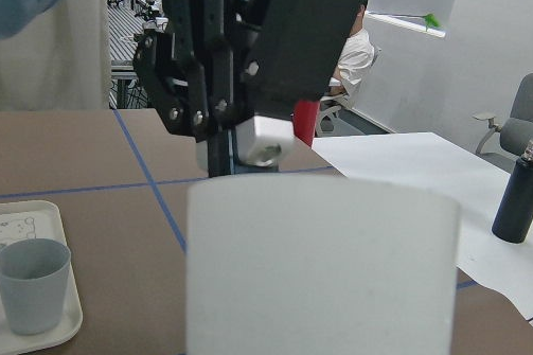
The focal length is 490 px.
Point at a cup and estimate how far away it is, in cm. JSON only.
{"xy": [318, 281], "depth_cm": 11.3}
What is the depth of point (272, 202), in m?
0.118
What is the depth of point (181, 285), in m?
0.650
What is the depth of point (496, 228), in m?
1.102
